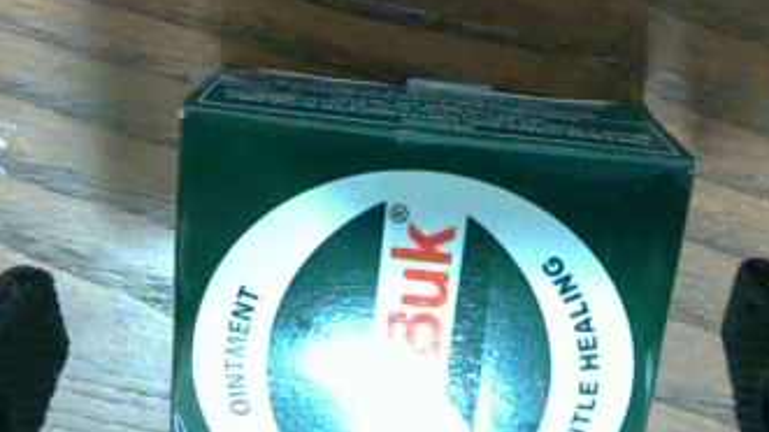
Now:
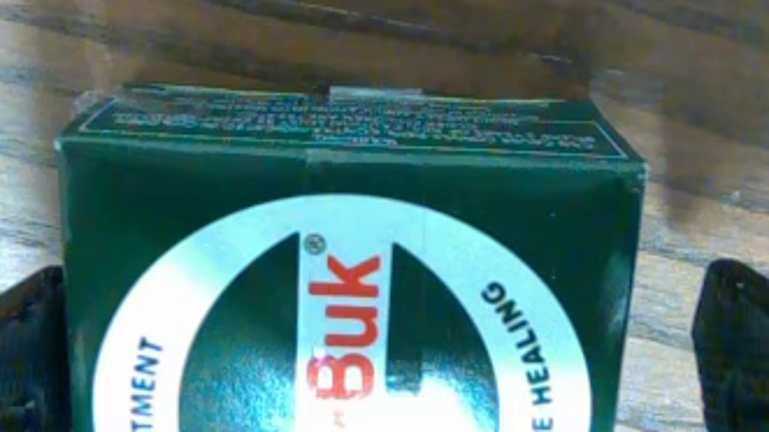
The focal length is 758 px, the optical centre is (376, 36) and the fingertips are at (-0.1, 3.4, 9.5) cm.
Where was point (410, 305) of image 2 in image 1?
[478, 272]
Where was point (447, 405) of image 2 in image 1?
[504, 364]
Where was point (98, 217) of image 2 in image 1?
[211, 178]
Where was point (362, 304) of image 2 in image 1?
[436, 269]
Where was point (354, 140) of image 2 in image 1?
[437, 125]
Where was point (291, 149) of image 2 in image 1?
[383, 129]
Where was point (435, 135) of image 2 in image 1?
[508, 125]
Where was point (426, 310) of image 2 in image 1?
[492, 277]
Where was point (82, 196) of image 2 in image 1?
[197, 160]
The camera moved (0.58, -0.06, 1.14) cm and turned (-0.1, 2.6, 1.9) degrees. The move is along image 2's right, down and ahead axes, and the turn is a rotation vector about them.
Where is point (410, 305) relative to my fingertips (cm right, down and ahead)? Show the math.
In image 1: (478, 272)
Lens distortion: small
Without the rotation = (478, 272) rotated by (0.1, -2.6, -1.9) degrees = (451, 266)
Parallax in x = 451 - 410 = 41 px
Pixels from centre = 451 - 376 = 75 px
Depth = (focal length * move right - pixels from centre * move ahead) / parallax = (758 * 0.58 - 75 * 1.14) / 41 = (439.64 - 85.5) / 41 = 354.14 / 41 = 8.6 cm
Right of the camera = (x - centre x) * depth / focal length = (410 - 376) * 8.6 / 758 = 0.4 cm
Down from the camera = (y - centre y) * depth / focal length = (305 - 36) * 8.6 / 758 = 3.1 cm
Offset = (right, down, depth) - fingertips = (0.4, 3.1, 8.6) - (-0.1, 3.4, 9.5) = (0.5, -0.3, -0.9) cm
Between the fingers? yes
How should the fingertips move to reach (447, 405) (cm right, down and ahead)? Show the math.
In image 1: (504, 364)
Lens distortion: small
Without the rotation = (504, 364) rotated by (0.1, -2.6, -1.9) degrees = (479, 356)
Parallax in y = 356 - 405 = -49 px
Pixels from centre = 356 - 36 = 320 px
Depth = (focal length * move down - pixels from centre * move ahead) / parallax = (758 * (-0.06) - 320 * 1.14) / (-49) = (-45.48 - 364.8) / (-49) = -410.28 / (-49) = 8.4 cm
Right of the camera = (x - centre x) * depth / focal length = (447 - 376) * 8.4 / 758 = 0.8 cm
Down from the camera = (y - centre y) * depth / focal length = (405 - 36) * 8.4 / 758 = 4.1 cm
Offset = (right, down, depth) - fingertips = (0.8, 4.1, 8.4) - (-0.1, 3.4, 9.5) = (0.9, 0.7, -1.1) cm
Between the fingers? yes
